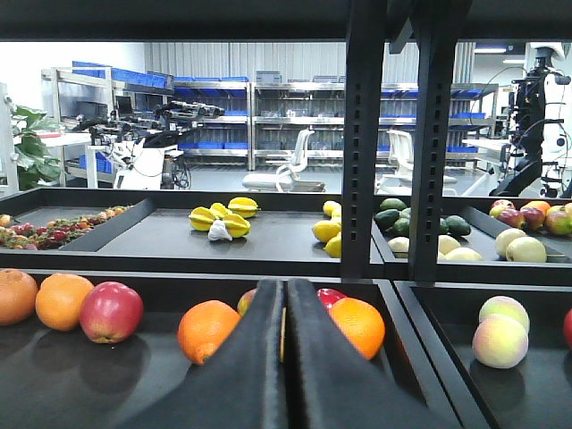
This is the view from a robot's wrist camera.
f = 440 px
- distance camera to pixel 273,398: 6.8 centimetres
- deeper object, pixel 494,377 vs pixel 428,180: pixel 428,180
- lens-to-pixel 230,216 distance: 126.9 centimetres
- pixel 29,306 camera distance: 76.0 centimetres
- depth at pixel 222,23: 109.3 centimetres
